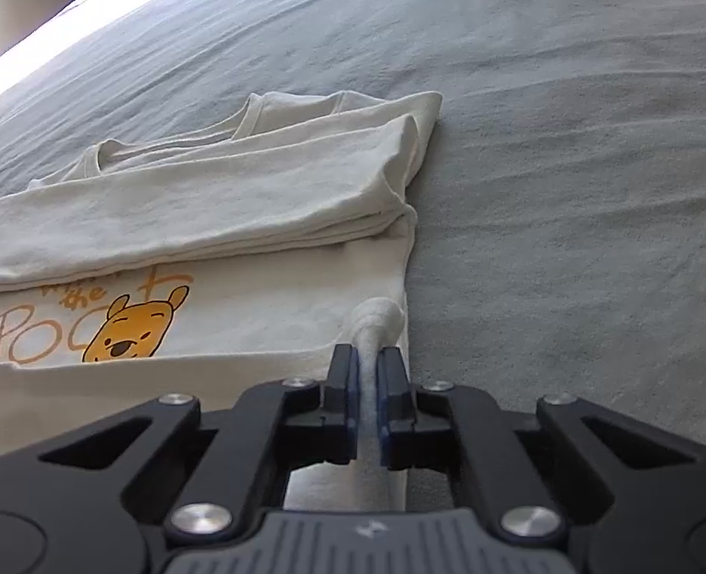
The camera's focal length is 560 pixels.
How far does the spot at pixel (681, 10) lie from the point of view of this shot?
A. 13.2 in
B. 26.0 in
A. 13.2 in
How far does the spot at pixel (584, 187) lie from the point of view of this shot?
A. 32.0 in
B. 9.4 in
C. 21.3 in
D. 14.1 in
B. 9.4 in
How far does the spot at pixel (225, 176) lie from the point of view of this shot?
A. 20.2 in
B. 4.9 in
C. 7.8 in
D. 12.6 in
D. 12.6 in
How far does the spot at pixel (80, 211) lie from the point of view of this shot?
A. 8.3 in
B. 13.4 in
B. 13.4 in
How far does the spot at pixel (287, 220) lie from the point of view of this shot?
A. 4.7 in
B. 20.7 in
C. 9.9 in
C. 9.9 in
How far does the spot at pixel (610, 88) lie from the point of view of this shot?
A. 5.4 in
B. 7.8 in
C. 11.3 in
C. 11.3 in
